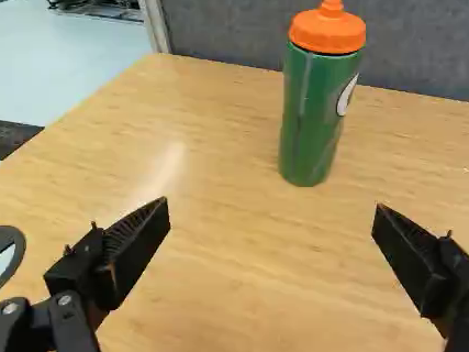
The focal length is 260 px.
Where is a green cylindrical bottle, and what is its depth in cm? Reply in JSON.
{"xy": [327, 36], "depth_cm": 21.9}
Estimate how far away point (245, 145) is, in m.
0.407
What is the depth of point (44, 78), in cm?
179.1
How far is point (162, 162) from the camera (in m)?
0.377
